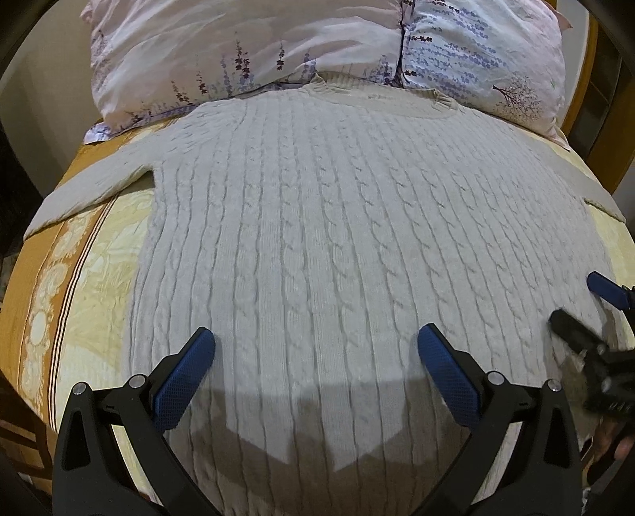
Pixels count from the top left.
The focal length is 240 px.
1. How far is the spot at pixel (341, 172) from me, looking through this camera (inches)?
About 7.0 inches.
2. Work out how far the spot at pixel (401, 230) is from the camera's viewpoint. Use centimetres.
About 14.7 centimetres.
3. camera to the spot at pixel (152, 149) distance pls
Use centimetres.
About 21.0 centimetres.
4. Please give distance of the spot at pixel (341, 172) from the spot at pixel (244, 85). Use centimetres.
About 23.9 centimetres.
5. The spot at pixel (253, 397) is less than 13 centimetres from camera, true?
Yes.
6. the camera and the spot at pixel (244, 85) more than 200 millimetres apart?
Yes.
